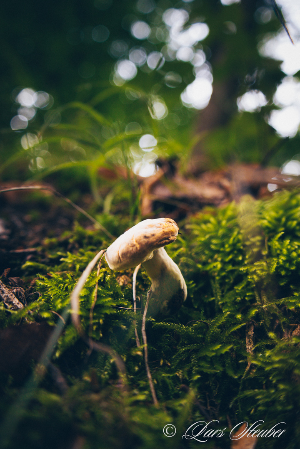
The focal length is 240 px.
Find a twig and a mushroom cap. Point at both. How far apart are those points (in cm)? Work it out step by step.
Twig: at (146, 354), depth ≈ 12.0 cm
Mushroom cap: at (140, 242), depth ≈ 12.6 cm
Difference across the image ≈ 5.6 cm
Depth difference = 12.6 − 12.0 = 0.6 cm
Distance = √(difference across the image² + depth difference²) = √(5.6² + 0.6²) = 5.6 cm
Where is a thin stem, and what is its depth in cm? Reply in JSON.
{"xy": [79, 326], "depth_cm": 9.9}
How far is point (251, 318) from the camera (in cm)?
15.7
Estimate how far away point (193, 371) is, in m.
0.137
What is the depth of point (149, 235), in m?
0.127
